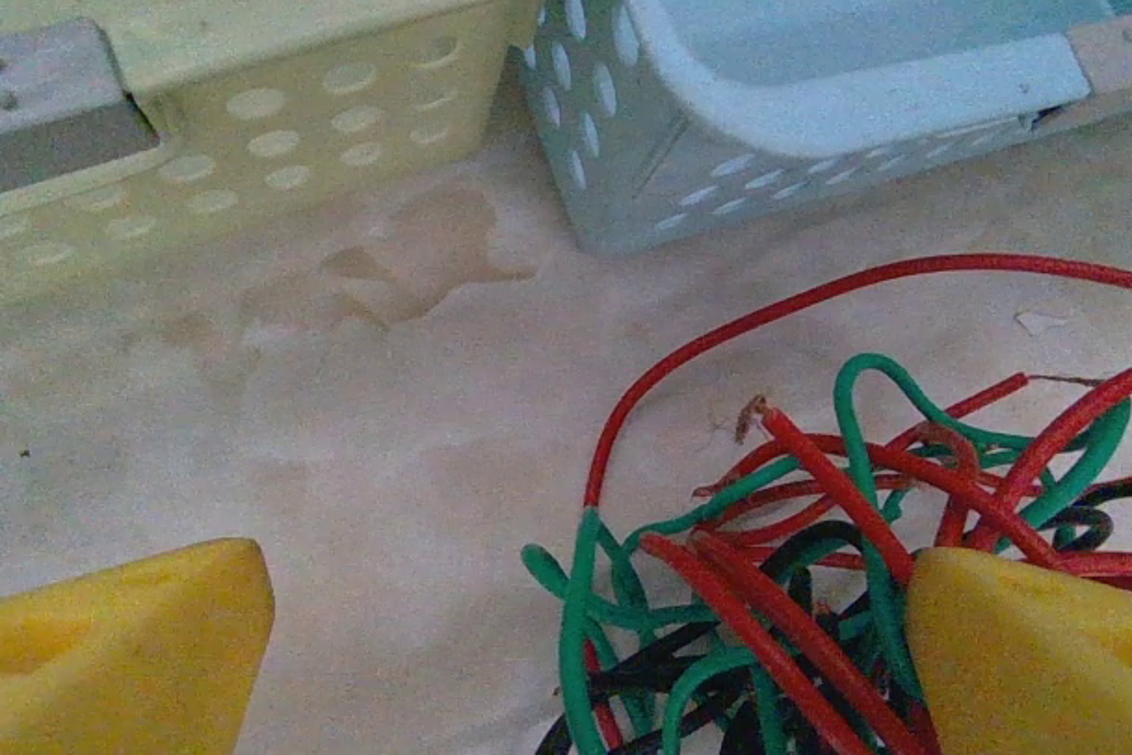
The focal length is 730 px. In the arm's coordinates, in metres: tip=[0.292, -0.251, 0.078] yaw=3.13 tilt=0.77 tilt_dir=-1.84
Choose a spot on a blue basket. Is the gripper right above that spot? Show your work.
Blue basket: pixel (800, 105)
Going straight down, the gripper lands at: (515, 562)
Offset right in the image ≈ 0.021 m
Offset up in the image ≈ 0.058 m
Image right, in the arm's axes = (cos(yaw), sin(yaw)) = (cos(3.13), sin(3.13)) = (-1.000, 0.012)
Image up, in the arm's axes = (-sin(yaw), cos(yaw)) = (-0.012, -1.000)
Move = offset right · image right + offset up · image up = 0.021 · (-1.000, 0.012) + 0.058 · (-0.012, -1.000) = (-0.022, -0.058) m
Goal = tip + move = (0.292, -0.251) + (-0.022, -0.058) = (0.270, -0.309) m
Distance to move = √((-0.022)² + (-0.058)²) = 0.062 m
Lined up (within 0.02 m)? 0.062 ≥ 0.02, so no
